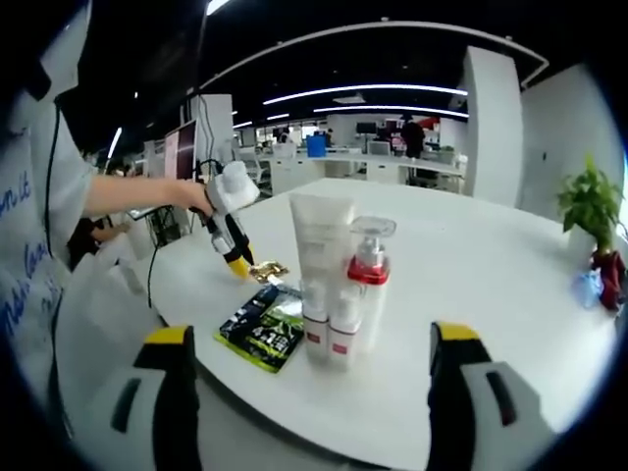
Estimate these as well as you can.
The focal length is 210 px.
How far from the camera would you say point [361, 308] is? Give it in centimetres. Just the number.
16.7
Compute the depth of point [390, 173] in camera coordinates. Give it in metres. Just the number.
2.233
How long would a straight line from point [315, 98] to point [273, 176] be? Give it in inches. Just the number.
120.6
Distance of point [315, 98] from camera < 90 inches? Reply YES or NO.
NO
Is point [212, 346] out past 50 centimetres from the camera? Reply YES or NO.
NO
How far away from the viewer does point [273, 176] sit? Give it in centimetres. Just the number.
311.7
